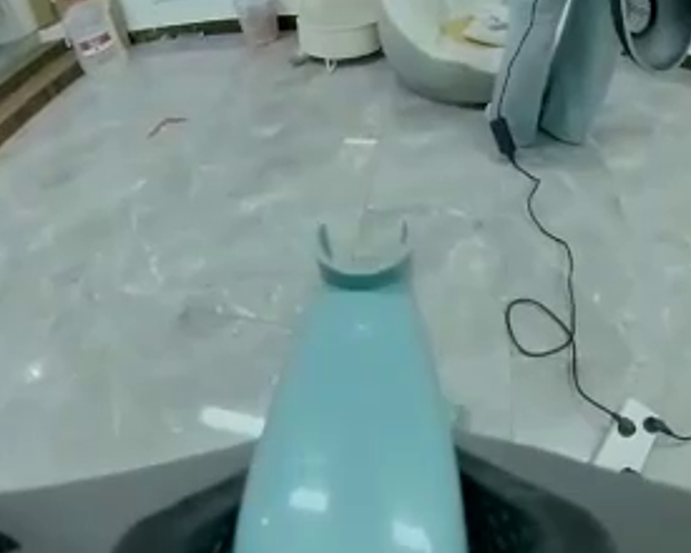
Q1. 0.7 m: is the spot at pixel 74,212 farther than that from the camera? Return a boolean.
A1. true

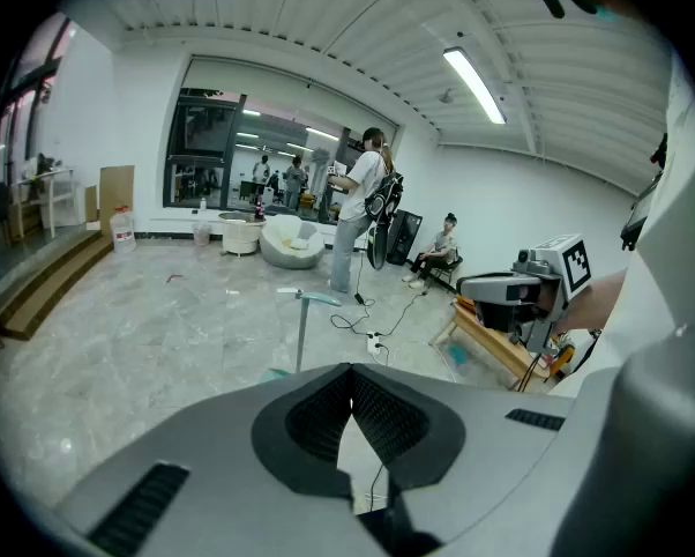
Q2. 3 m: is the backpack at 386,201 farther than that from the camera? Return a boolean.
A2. false

